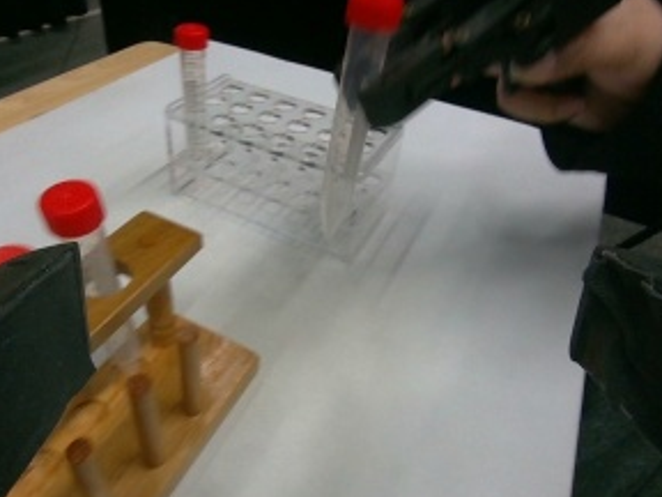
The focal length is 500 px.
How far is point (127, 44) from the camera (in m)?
1.479
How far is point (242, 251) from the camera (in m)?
0.353
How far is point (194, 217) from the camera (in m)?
0.380
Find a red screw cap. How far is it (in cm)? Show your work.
Location: (70, 205)
Endpoints: (60, 181), (84, 236)
Size in pixels = sqrt((84 - 60)^2 + (236 - 181)^2) = 60 px
Actual size ≈ 2.2 cm
Distance = focal length * actual size / size in pixels = 500 * 2.2 / 60 = 18.3 cm
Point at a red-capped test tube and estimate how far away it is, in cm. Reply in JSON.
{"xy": [375, 1], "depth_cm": 18.6}
